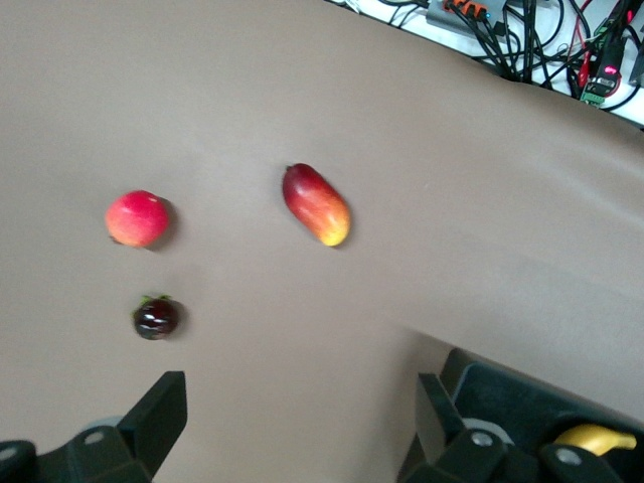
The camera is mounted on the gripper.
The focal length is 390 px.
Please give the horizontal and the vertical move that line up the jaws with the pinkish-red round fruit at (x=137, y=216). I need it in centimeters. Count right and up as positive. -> (-24.4, 6.9)
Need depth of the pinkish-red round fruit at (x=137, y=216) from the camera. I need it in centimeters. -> 52.5
